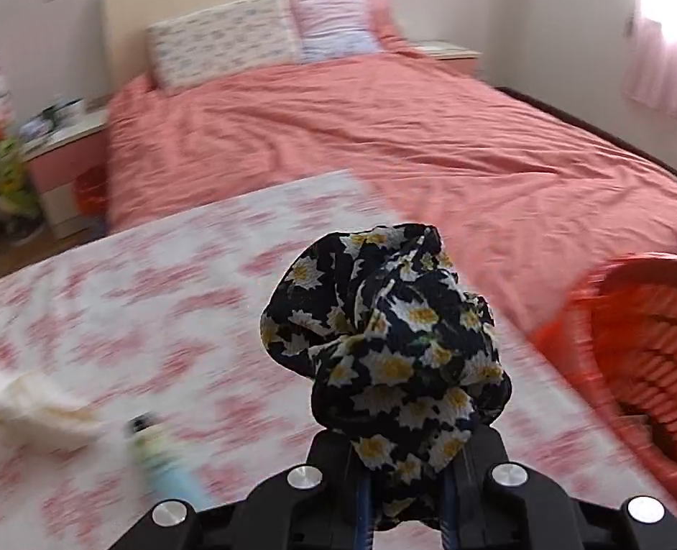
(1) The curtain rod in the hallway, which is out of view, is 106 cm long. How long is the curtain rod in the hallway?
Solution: The curtain rod in the hallway is 106 cm long.
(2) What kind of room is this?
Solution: a bedroom
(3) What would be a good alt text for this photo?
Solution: A gripper holds up a bunched, flower-patterned dark cloth in front of a table and a bed.
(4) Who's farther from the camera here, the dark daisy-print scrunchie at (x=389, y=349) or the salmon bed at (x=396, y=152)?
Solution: salmon bed
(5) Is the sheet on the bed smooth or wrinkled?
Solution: wrinkled
